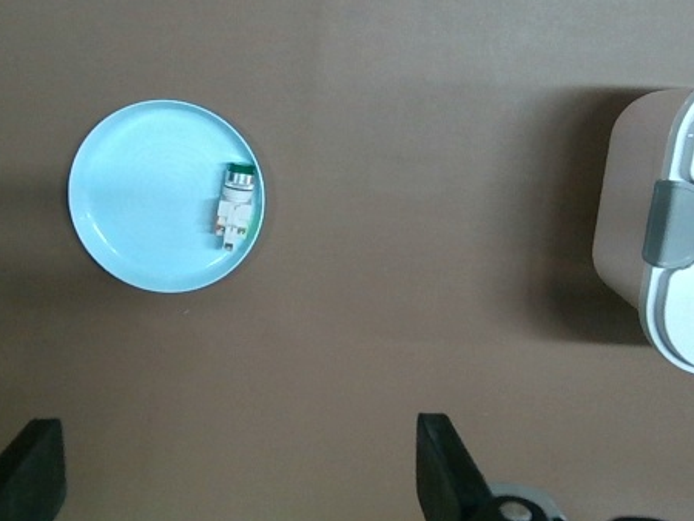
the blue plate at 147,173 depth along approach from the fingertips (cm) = 41.4
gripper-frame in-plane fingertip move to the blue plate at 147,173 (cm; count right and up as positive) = -11.8, 5.5
